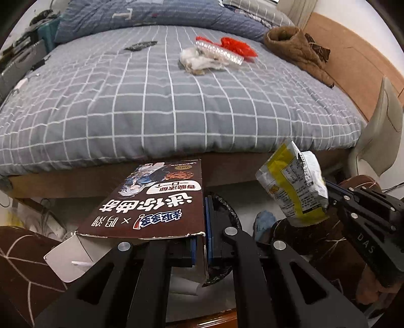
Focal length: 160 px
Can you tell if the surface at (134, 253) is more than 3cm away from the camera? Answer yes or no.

yes

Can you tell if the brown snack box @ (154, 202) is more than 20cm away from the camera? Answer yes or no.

no

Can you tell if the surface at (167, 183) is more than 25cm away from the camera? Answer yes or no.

no

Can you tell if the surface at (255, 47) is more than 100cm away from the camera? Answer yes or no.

no

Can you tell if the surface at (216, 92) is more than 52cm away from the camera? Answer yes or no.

no

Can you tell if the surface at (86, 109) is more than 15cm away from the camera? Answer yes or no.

yes

